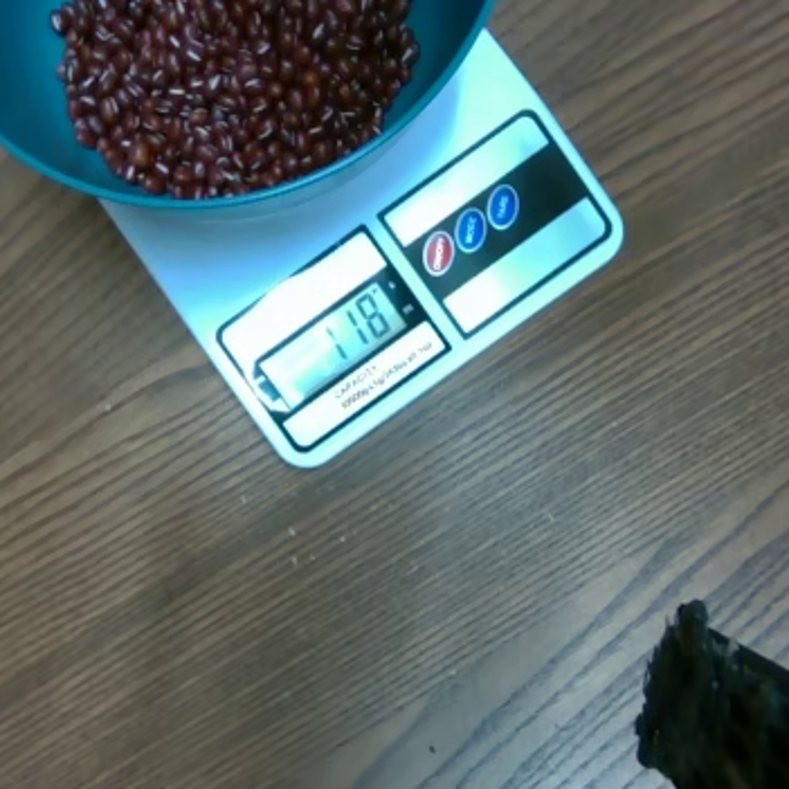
(1) In the gripper's own frame, what is the left/right and up/down move toward the white scale at x=520, y=127? No need to be exact. Say it as you would aloud.
Solution: right: seven centimetres / up: four centimetres
(2) Distance from the end of the fingers to the display at x=349, y=331, please. No need to be exact. Say it as you would aloud.
Solution: eighteen centimetres
(3) how far do I still have to push forward to be even with the white scale at x=520, y=127
No need to be exact. Say it as you would aloud.
Solution: twenty-one centimetres
